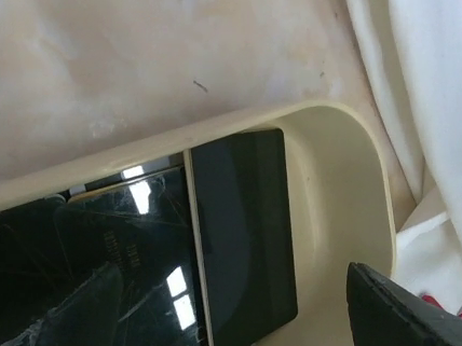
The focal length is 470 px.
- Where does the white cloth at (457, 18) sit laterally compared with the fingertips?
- Right 10.9 cm.
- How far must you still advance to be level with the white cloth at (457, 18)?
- 13.5 cm.
